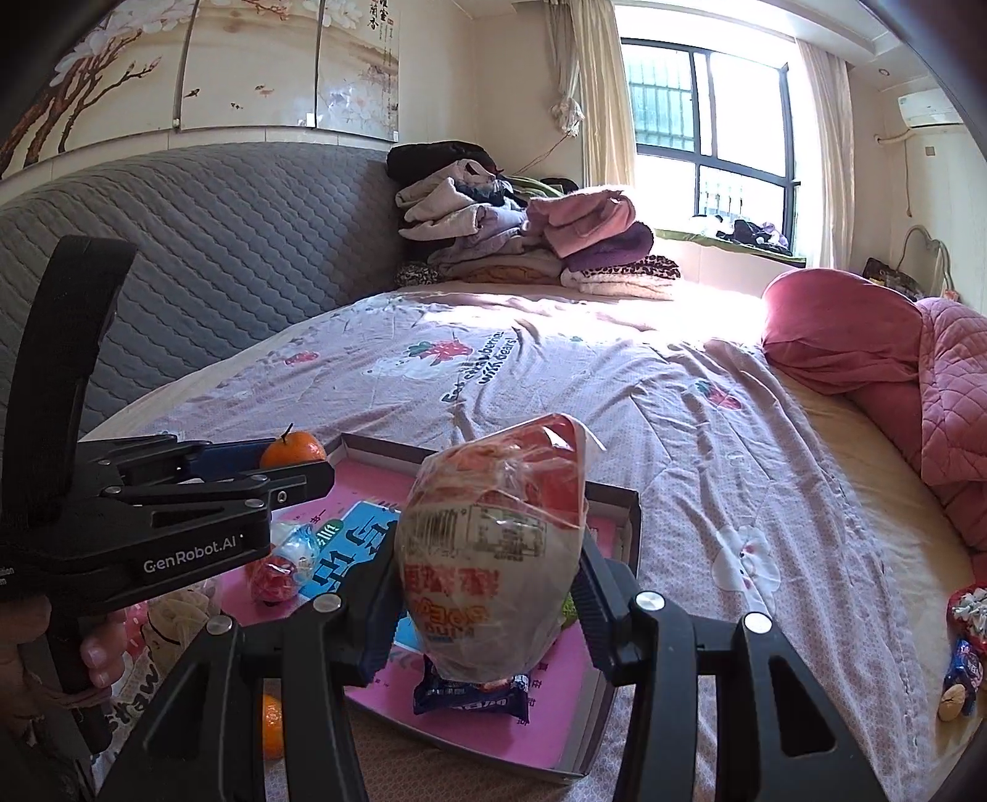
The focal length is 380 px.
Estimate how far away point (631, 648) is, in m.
0.067
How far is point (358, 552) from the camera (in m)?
0.276
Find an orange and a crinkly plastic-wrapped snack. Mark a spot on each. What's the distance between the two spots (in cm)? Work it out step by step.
Orange: pixel (296, 446), depth ≈ 17.0 cm
Crinkly plastic-wrapped snack: pixel (488, 541), depth ≈ 8.0 cm
Gap in the image plane ≈ 9.6 cm
Depth gap = 17.0 − 8.0 = 9.0 cm
Distance = √(gap in the image plane² + depth gap²) = √(9.6² + 9.0²) = 13.2 cm
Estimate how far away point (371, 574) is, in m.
0.087
